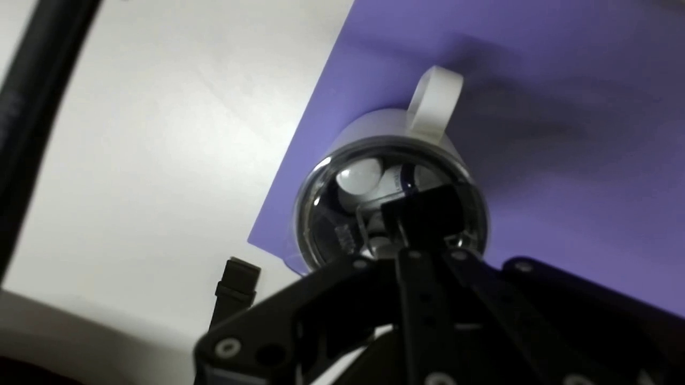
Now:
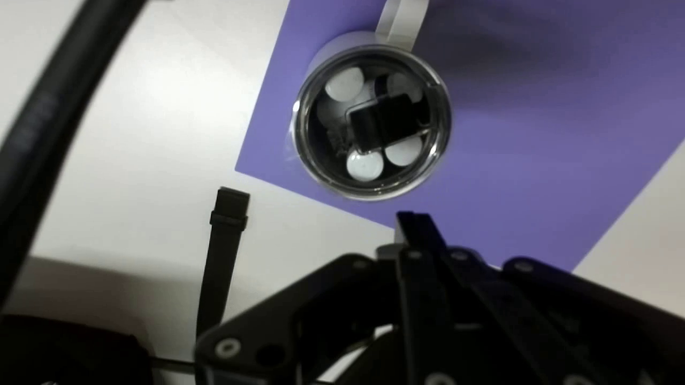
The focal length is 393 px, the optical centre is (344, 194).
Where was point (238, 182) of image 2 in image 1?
[250, 254]
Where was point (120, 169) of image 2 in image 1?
[132, 226]
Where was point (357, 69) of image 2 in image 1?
[374, 160]
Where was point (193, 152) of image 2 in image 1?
[207, 217]
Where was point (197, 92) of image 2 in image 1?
[217, 157]
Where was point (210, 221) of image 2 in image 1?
[215, 292]
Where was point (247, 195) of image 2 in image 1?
[258, 270]
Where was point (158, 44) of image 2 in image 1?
[183, 107]
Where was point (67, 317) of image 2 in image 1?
[62, 370]
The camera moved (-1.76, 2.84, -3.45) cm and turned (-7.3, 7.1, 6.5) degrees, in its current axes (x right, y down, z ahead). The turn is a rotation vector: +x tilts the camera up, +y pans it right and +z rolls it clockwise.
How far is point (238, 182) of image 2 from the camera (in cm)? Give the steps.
Same point in image 1: (250, 254)
Lens distortion: small
With the camera's turn undone = (250, 254) rotated by (7.3, -7.1, -6.5) degrees = (203, 218)
Parallax in y = 218 − 182 = 36 px
Pixels from centre = 218 − 194 = 24 px
Depth = (focal length × move down − pixels from centre × move ahead) ÷ parallax = (393 × 2.84 − 24 × (-3.45)) ÷ 36 = (1116.12 − (-82.8)) ÷ 36 = 1198.92 ÷ 36 = 33.3 cm
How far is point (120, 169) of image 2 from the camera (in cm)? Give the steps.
Same point in image 1: (132, 226)
Lens distortion: small
With the camera's turn undone = (132, 226) rotated by (7.3, -7.1, -6.5) degrees = (69, 205)
Parallax in x = 69 − 120 = -51 px
Pixels from centre = 69 − 344 = -275 px
Depth = (focal length × move right − pixels from centre × move ahead) ÷ parallax = (393 × (-1.76) − (-275) × (-3.45)) ÷ (-51) = (-691.68 − 948.75) ÷ (-51) = -1640.43 ÷ (-51) = 32.2 cm
